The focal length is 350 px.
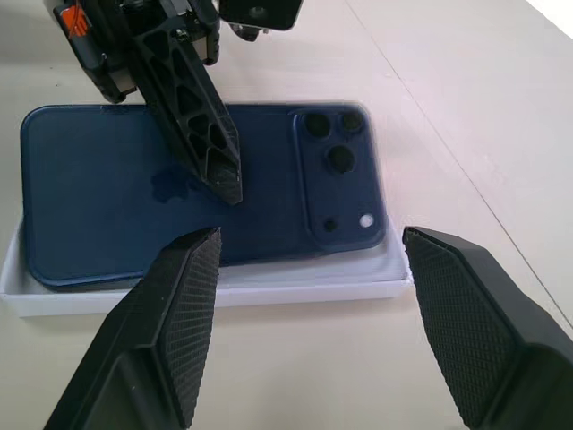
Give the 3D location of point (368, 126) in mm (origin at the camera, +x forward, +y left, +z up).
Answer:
(190, -46, 48)

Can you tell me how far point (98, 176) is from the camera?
141mm

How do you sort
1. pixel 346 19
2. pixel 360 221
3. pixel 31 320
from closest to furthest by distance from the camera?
1. pixel 31 320
2. pixel 360 221
3. pixel 346 19

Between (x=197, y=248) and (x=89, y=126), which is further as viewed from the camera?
(x=89, y=126)

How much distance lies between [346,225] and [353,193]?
1.7cm

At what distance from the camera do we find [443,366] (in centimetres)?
7.6

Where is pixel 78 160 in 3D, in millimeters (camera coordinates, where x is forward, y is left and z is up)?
(144, 84, 22)

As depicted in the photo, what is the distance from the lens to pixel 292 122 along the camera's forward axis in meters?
0.174

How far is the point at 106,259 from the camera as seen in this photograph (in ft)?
0.455

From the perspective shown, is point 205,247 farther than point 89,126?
No

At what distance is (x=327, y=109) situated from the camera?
0.591ft

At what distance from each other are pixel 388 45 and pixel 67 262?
1.082 feet

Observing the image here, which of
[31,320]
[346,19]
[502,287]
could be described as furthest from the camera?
[346,19]

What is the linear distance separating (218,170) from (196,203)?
0.68 inches

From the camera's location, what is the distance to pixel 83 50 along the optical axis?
5.11 inches

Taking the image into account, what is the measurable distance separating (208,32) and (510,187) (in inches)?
9.04

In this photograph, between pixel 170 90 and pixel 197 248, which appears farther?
pixel 170 90

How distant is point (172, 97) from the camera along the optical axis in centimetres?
13.5

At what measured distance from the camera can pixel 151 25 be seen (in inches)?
5.35

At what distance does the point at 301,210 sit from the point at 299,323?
0.051 metres

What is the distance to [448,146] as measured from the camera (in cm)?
26.6

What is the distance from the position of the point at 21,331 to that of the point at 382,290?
5.85 inches

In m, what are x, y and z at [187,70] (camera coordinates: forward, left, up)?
(0.135, 0.036, 0.055)
